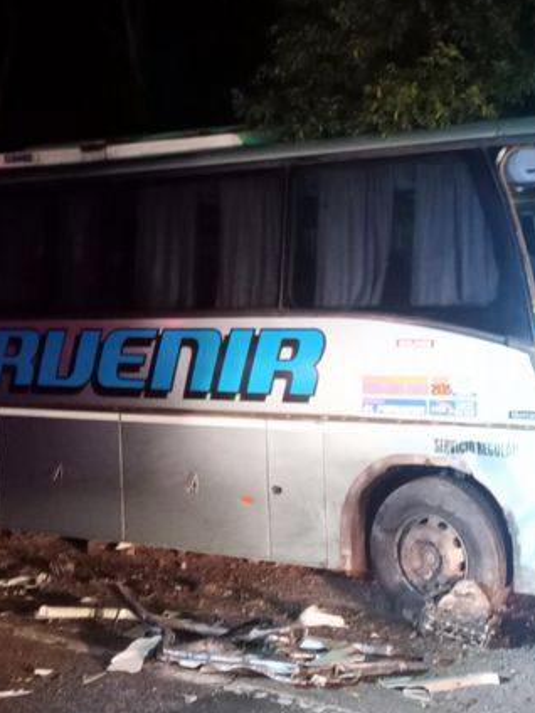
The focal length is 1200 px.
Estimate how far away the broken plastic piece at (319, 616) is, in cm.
773.0
